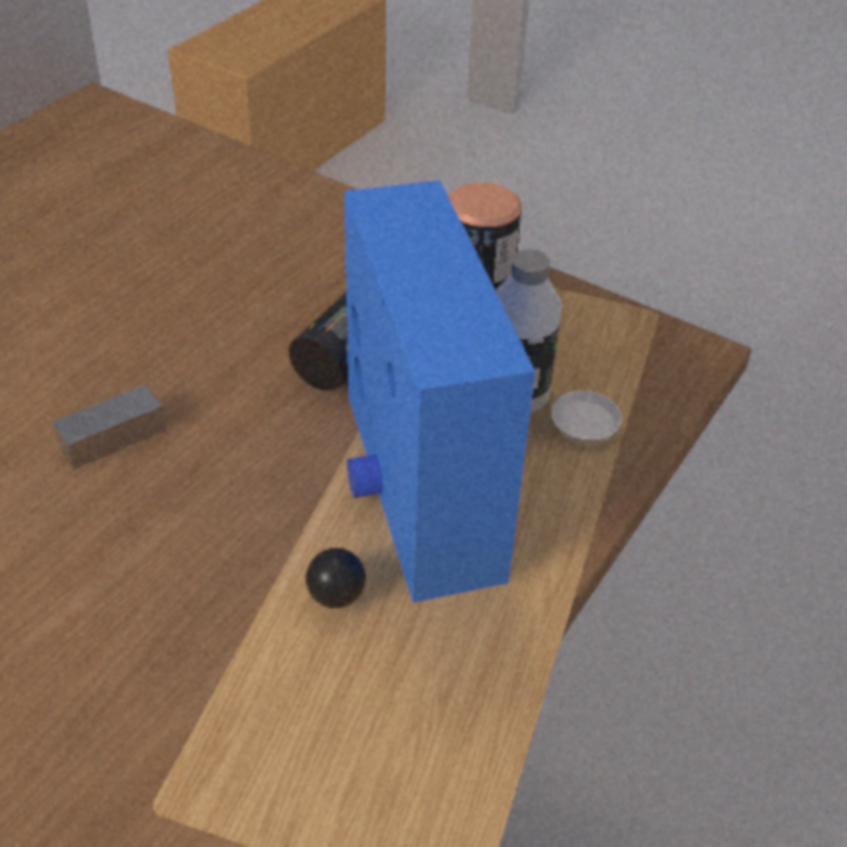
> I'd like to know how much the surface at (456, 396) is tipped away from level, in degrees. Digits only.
90
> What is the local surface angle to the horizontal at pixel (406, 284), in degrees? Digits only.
0
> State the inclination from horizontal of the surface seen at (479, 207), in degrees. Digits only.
1
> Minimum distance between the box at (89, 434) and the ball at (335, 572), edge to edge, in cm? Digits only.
20.1
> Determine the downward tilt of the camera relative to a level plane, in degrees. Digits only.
44
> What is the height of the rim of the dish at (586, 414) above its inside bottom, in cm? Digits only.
0.8
